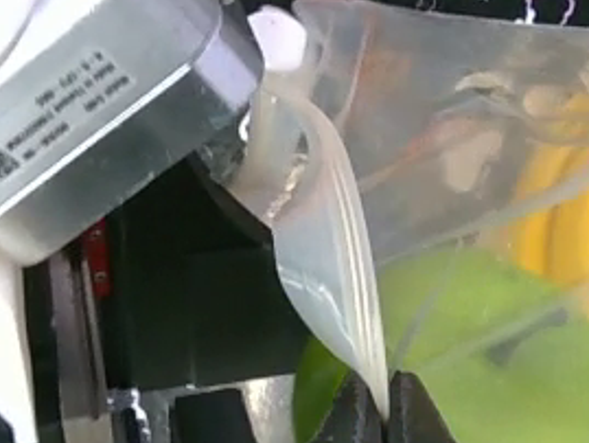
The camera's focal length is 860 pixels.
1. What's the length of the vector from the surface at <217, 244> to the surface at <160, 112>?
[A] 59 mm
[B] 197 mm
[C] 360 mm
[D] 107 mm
D
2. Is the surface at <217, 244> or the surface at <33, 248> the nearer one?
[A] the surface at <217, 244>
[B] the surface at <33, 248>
B
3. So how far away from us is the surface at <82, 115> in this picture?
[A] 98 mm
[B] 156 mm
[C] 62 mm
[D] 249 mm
A
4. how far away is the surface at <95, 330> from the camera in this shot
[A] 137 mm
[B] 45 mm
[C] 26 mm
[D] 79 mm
A
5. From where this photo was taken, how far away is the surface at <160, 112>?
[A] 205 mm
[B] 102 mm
B
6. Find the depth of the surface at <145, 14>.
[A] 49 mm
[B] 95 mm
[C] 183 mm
B
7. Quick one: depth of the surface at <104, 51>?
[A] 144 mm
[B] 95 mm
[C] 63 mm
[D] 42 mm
B
